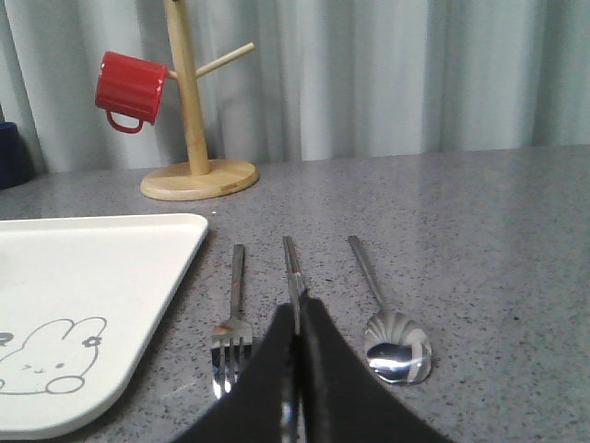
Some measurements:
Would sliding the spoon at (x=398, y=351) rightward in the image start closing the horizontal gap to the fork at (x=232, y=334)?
no

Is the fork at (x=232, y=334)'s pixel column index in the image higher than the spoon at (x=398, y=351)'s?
no

